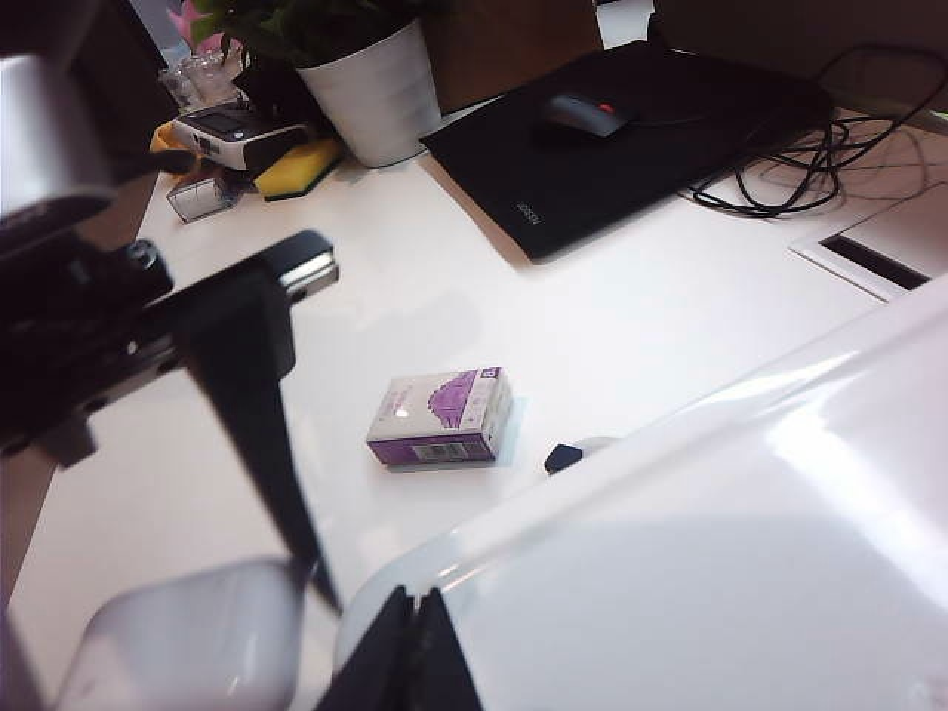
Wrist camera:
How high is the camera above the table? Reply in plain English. The lens's height over the table is 27.0 cm.
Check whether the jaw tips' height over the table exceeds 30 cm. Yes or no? no
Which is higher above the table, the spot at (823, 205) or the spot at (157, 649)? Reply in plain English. The one that's higher is the spot at (157, 649).
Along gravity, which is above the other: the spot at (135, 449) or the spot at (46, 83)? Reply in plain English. Of the spot at (135, 449) and the spot at (46, 83), the spot at (46, 83) is higher.
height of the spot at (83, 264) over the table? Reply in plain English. Relative to the table, the height of the spot at (83, 264) is 22.1 cm.
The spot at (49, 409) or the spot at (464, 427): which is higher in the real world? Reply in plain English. Of the spot at (49, 409) and the spot at (464, 427), the spot at (49, 409) is higher.
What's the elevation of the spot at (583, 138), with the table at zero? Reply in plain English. The spot at (583, 138) is 2.3 cm above the table.
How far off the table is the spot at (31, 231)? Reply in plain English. Relative to the table, the height of the spot at (31, 231) is 24.6 cm.
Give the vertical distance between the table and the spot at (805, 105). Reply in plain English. Relative to the table, the height of the spot at (805, 105) is 1.8 cm.
